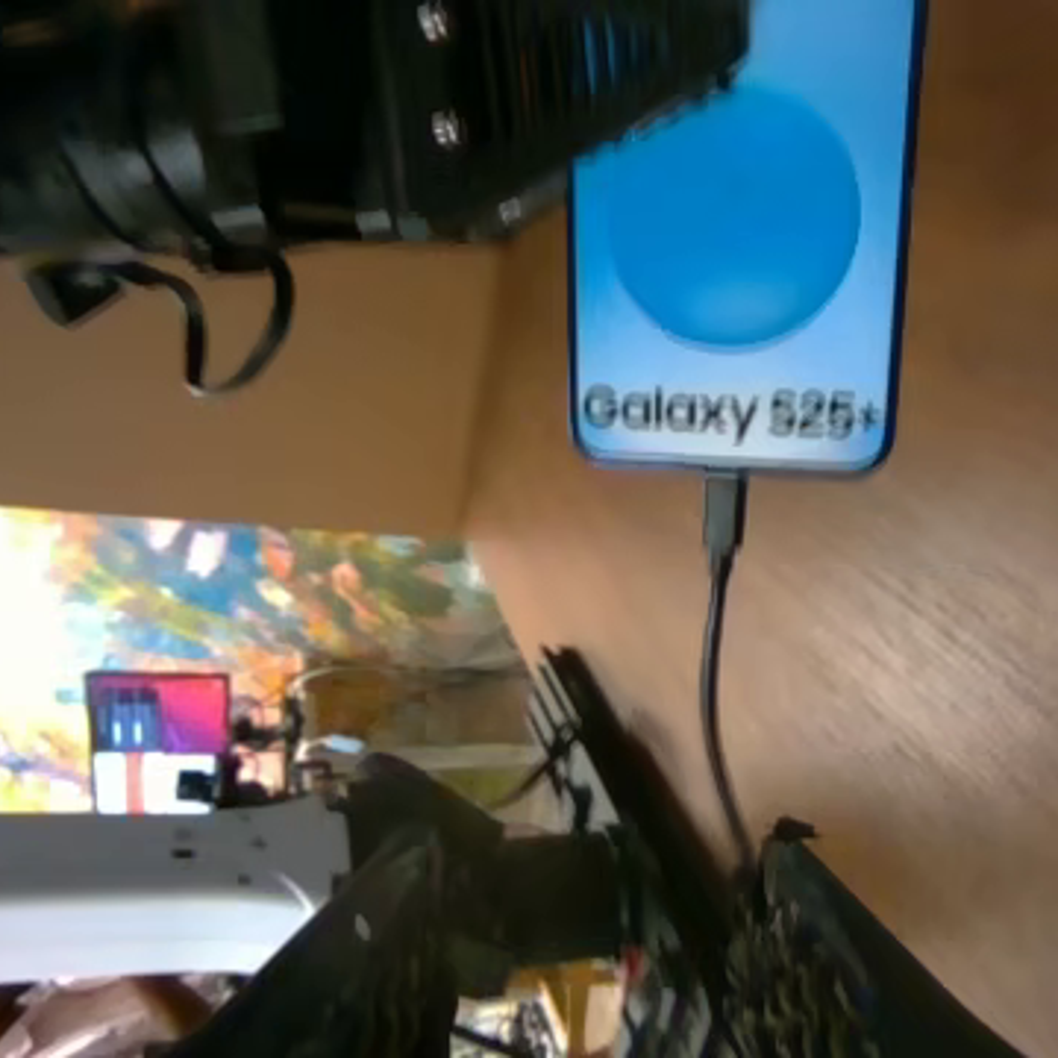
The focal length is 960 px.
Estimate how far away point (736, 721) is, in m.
0.436
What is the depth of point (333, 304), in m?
0.836
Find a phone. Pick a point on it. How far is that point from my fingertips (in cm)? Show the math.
Where the fingertips would meet: at (604, 876), depth ≈ 9.5 cm
Phone: at (742, 210), depth ≈ 20.8 cm
Forward = object depth − fingertip depth = 20.8 − 9.5 = 11.3 cm
Right of the fingertips ≈ 3.0 cm
Down from the fingertips ≈ -10.4 cm
Total distance = √(forward² + right² + down²) = √(11.3² + 3.0² + (-10.4)²) = 15.6 cm
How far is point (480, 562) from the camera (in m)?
0.875
